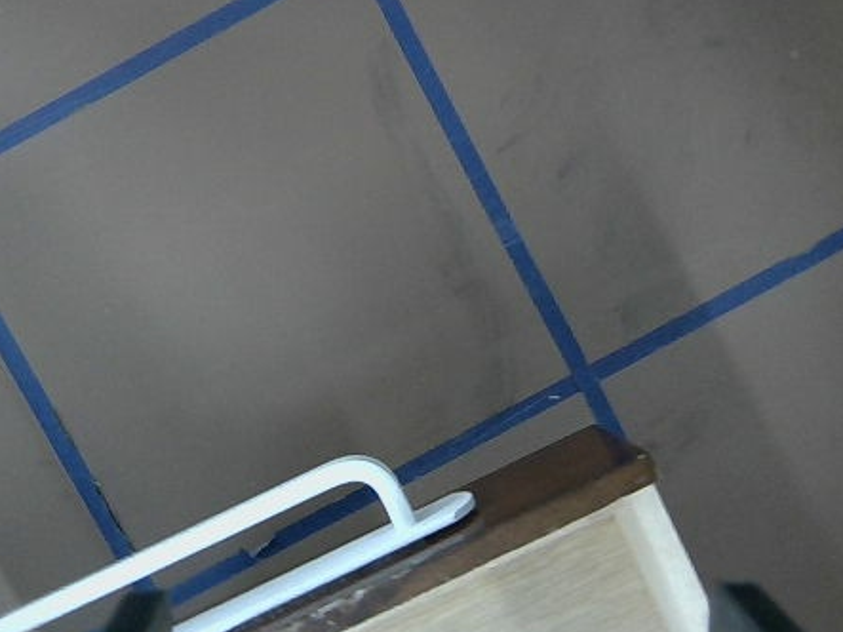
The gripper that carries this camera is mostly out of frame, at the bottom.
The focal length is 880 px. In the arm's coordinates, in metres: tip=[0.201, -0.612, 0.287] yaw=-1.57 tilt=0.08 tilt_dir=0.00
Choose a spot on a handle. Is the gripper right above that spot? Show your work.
Handle: pixel (411, 524)
Spot straight below the gripper: (394, 390)
Gap right in the picture ≈ 0.002 m
Gap up in the picture ≈ -0.026 m
Picture right, in the arm's axes = (cos(yaw), sin(yaw)) = (cos(-1.57), sin(-1.57)) = (0.001, -1.000)
Picture up, in the arm's axes = (-sin(yaw), cos(yaw)) = (1.000, 0.001)
Move = gap right × picture right + gap up × picture up = 0.002 × (0.001, -1.000) + (-0.026) × (1.000, 0.001) = (-0.026, -0.002) m
Target = tip + move = (0.201, -0.612) + (-0.026, -0.002) = (0.175, -0.614) m
Distance to move = √((-0.026)² + (-0.002)²) = 0.026 m
Lined up (within 0.02 m)? 0.026 ≥ 0.02, so no
